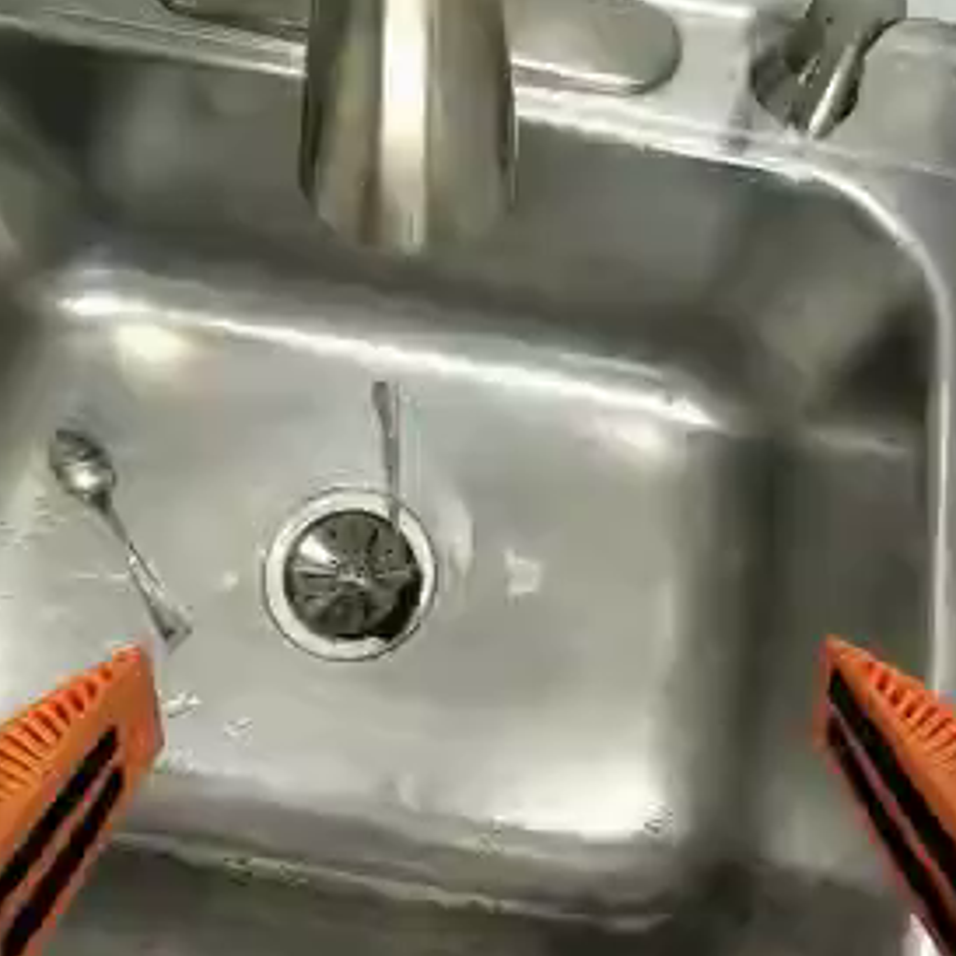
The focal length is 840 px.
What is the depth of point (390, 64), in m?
0.177
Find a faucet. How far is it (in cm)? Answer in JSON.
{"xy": [404, 113], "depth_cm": 18.0}
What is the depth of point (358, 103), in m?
0.181
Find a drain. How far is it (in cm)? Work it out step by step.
Pixel: (351, 562)
Edges: (264, 576), (432, 576)
Size in pixels = 432 - 264 = 168 px
Real size ≈ 11.0 cm
Depth = focal length · real size / size in pixels = 840 · 11.0 / 168 = 55.0 cm
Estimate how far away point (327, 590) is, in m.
0.550
